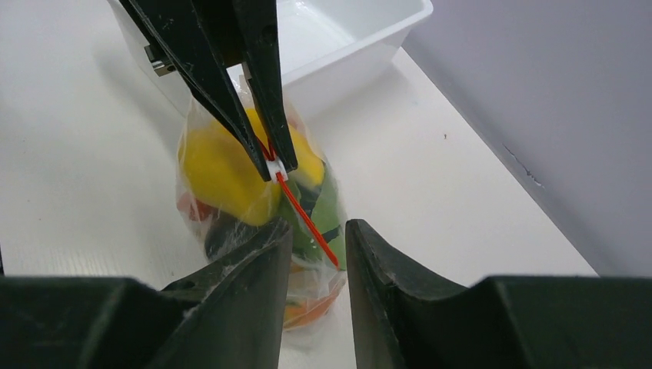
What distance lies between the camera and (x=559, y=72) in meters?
0.50

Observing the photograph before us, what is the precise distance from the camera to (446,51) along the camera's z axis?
0.66m

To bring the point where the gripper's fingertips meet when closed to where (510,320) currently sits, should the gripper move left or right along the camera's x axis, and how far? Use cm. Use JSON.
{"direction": "right", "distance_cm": 2.2}

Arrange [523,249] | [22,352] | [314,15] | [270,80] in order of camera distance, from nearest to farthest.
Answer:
1. [22,352]
2. [270,80]
3. [523,249]
4. [314,15]

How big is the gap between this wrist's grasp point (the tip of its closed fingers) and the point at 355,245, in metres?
0.03

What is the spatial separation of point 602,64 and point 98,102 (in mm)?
707

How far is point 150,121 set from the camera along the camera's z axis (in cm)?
46.8

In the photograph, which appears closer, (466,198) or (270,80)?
(270,80)

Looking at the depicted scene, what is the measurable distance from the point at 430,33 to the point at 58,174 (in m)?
0.68

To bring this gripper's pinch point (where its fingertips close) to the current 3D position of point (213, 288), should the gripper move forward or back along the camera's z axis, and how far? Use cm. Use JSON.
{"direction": "back", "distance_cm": 7.8}

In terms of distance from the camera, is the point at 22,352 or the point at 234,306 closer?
the point at 22,352

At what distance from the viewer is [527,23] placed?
522 mm

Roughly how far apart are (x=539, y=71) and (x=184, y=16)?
0.57 metres

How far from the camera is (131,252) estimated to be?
0.38 metres

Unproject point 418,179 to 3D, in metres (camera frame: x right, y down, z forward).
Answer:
(0.152, -0.006, 0.528)

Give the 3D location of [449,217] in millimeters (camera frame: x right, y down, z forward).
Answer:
(192, 52, 504)

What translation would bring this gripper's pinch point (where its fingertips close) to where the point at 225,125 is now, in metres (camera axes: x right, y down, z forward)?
(-0.052, -0.050, 0.037)

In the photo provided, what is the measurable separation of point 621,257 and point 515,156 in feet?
0.72

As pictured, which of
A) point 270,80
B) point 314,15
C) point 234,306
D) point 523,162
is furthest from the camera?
point 314,15

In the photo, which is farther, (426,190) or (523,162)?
(523,162)

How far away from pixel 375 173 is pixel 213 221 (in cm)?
30.4

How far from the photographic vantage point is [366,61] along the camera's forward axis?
504mm

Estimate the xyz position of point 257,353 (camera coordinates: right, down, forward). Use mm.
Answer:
(-19, 50, 97)

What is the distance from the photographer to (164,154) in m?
0.45

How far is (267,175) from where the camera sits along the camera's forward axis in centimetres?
19.7

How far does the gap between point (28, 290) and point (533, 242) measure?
60.7cm

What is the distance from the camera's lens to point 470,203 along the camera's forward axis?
0.53 metres
